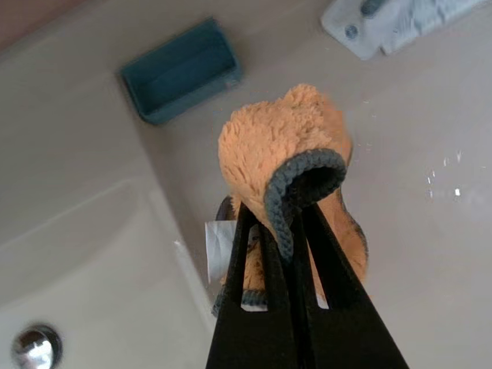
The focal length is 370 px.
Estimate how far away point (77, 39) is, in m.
0.329
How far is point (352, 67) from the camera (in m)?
0.392
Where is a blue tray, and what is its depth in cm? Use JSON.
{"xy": [180, 72], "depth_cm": 40.6}
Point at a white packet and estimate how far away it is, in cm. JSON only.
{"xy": [399, 23], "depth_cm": 37.5}
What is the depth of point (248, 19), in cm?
39.4
